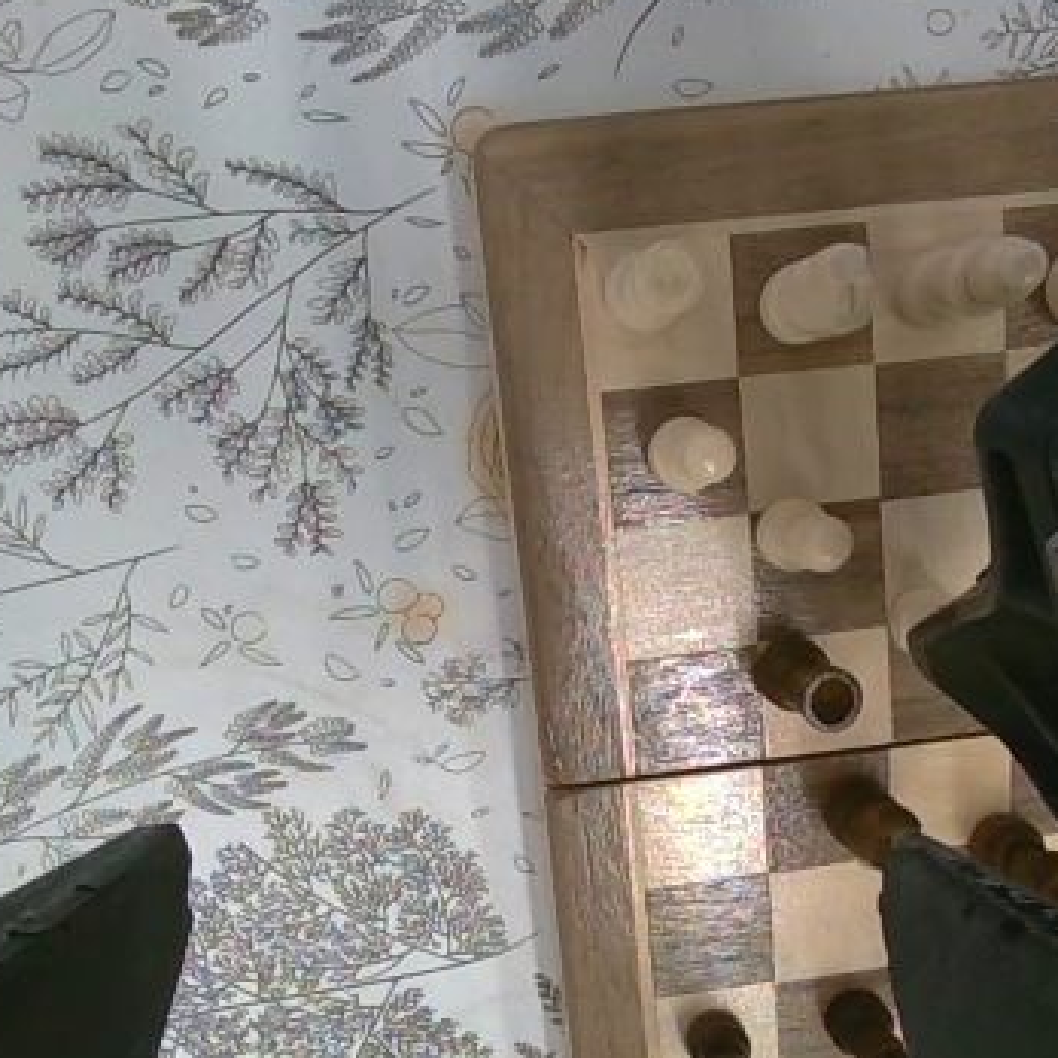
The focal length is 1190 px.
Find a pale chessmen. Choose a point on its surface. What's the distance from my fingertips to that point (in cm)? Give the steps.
Where the fingertips would meet: at (527, 855), depth: about 14.9 cm
Pale chessmen: at (819, 296), depth: about 22.6 cm
Ahead = object depth - fingertip depth = 22.6 - 14.9 = 7.7 cm
Right of the fingertips: about 5.5 cm
Down from the fingertips: about -9.7 cm
Total distance = sqrt(ahead^2 + right^2 + down^2) = sqrt(7.7^2 + 5.5^2 + (-9.7)^2) = 13.6 cm
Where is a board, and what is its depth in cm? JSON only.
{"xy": [703, 886], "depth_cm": 28.8}
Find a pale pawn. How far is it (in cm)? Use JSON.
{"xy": [804, 539], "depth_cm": 25.2}
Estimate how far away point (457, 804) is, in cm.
30.4
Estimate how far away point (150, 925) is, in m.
0.134
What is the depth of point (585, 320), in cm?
25.4
